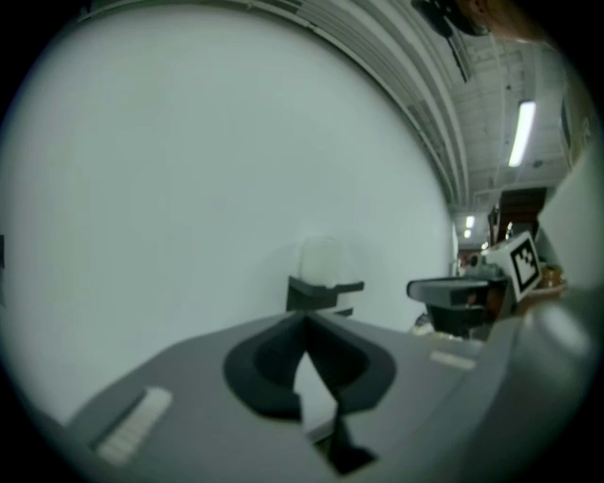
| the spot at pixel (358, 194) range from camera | 457 mm |
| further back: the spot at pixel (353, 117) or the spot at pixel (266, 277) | the spot at pixel (353, 117) |
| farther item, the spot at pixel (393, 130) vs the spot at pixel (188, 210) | the spot at pixel (393, 130) |
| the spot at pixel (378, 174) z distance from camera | 549 mm |
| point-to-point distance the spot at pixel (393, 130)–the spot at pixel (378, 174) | 578 mm |
